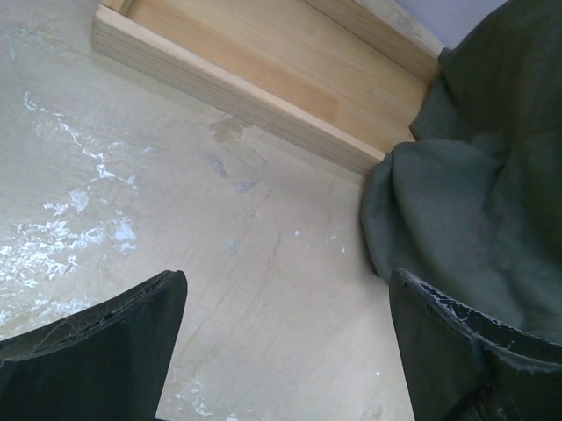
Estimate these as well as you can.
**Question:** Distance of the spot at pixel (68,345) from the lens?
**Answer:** The camera is 3.1 in from the spot at pixel (68,345).

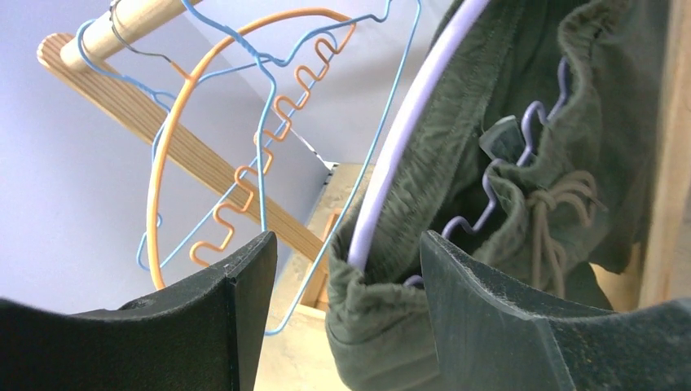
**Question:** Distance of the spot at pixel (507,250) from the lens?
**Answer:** The camera is 7.5 in from the spot at pixel (507,250).

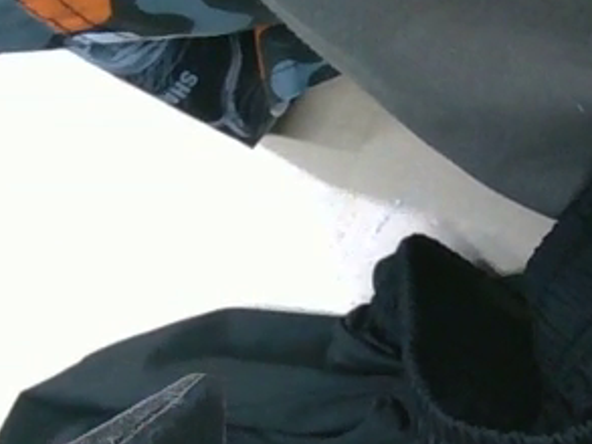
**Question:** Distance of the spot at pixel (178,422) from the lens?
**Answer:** The camera is 5.1 in from the spot at pixel (178,422).

